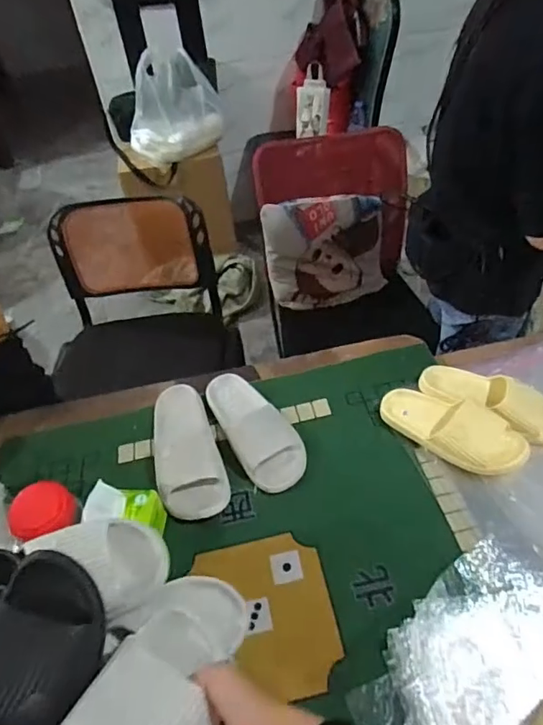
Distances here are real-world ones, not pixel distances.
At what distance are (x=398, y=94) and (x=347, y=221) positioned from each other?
103.4 centimetres

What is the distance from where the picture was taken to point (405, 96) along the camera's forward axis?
203.8 centimetres

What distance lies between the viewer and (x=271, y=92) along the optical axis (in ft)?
6.66

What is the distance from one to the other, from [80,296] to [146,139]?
0.75m

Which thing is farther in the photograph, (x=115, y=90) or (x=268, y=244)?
(x=115, y=90)

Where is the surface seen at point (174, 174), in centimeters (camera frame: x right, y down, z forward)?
(-36.6, -70.6, 190.4)

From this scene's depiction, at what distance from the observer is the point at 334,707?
613 mm

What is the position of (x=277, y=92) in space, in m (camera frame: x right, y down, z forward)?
(0.024, -1.076, 2.020)

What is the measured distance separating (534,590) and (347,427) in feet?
1.16

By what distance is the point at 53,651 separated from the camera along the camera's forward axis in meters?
0.45

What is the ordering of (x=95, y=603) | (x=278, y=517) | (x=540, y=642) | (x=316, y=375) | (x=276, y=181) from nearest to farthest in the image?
(x=95, y=603)
(x=540, y=642)
(x=278, y=517)
(x=316, y=375)
(x=276, y=181)

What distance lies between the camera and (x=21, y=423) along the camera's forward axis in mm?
992

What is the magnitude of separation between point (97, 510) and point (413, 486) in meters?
0.47

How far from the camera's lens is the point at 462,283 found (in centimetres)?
96.7

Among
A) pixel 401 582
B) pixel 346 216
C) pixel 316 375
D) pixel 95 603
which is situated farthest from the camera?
pixel 346 216

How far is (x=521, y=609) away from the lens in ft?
2.08

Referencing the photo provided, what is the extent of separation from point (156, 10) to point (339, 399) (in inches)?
65.31

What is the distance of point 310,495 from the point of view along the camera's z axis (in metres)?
0.80

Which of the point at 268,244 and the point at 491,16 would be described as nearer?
the point at 491,16

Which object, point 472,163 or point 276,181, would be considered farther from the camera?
point 276,181

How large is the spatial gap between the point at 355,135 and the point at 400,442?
128.1cm

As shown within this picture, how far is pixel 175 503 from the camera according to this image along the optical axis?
2.636 ft

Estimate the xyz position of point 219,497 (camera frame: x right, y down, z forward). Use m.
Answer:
(-0.083, 0.216, 0.812)
